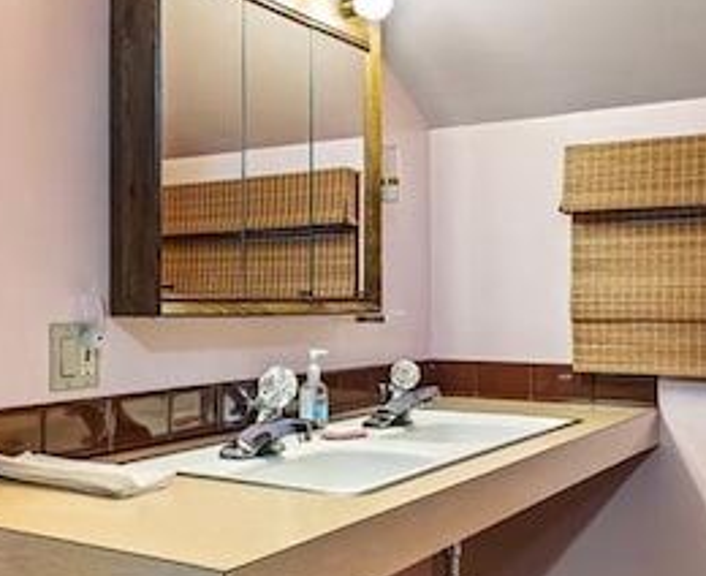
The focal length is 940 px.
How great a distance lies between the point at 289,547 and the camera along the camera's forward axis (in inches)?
43.5

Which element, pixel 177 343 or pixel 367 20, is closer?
pixel 177 343

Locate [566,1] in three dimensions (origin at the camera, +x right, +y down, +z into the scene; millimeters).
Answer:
(491, -662, 2212)

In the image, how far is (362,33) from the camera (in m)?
2.29

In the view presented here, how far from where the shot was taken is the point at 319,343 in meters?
2.28

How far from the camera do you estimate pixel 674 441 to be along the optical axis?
2400 mm

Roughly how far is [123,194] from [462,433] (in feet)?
2.98

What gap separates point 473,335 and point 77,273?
1339 mm

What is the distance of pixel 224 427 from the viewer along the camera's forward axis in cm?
195

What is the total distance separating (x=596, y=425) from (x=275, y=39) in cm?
110

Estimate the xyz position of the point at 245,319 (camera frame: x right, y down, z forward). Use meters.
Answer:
(-0.23, 0.07, 2.00)

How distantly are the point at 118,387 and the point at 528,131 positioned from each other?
139 cm

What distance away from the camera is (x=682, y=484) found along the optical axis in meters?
2.39

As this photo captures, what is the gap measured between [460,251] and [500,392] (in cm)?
41

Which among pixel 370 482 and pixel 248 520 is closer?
pixel 248 520

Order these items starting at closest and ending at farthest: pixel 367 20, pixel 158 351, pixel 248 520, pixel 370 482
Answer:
pixel 248 520, pixel 370 482, pixel 158 351, pixel 367 20

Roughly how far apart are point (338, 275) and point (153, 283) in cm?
66

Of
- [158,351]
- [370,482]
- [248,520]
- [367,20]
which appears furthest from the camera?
[367,20]

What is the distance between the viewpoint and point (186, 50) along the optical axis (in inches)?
69.0

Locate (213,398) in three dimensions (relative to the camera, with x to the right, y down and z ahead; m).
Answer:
(-0.29, 0.23, 1.92)

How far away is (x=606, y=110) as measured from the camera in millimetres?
2459

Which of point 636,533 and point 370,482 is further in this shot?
point 636,533

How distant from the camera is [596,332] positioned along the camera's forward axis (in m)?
2.45
